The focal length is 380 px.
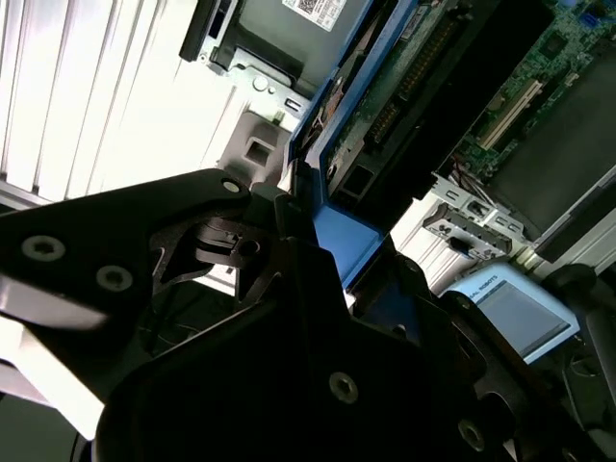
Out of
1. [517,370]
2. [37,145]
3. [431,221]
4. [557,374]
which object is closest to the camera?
[517,370]

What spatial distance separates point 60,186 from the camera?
498 millimetres

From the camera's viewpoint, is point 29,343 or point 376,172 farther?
point 376,172

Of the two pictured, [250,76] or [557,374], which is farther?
[557,374]

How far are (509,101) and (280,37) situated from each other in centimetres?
29.0

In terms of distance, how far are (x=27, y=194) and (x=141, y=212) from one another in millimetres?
538

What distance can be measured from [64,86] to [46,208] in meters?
0.45

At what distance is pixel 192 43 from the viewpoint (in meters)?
0.25

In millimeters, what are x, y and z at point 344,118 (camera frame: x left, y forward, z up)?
(-15, 153, 44)

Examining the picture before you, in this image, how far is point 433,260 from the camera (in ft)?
1.85

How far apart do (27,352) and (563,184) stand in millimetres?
411

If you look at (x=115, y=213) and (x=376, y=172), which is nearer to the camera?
(x=115, y=213)

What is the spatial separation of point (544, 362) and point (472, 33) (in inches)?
89.97

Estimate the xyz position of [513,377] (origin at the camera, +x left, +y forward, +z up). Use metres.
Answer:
(-0.056, 0.102, -0.040)

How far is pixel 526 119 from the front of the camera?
1.419 feet

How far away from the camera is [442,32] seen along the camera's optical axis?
0.357 feet

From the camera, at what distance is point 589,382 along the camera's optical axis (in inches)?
72.80

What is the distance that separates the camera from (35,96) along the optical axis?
17.19 inches

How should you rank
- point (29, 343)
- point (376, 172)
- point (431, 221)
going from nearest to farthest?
point (29, 343)
point (376, 172)
point (431, 221)

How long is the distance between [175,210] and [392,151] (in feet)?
0.23

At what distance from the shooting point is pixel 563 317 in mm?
571

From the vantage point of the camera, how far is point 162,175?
0.49 meters

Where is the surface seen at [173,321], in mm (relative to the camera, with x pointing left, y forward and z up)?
(601, 1714, -420)
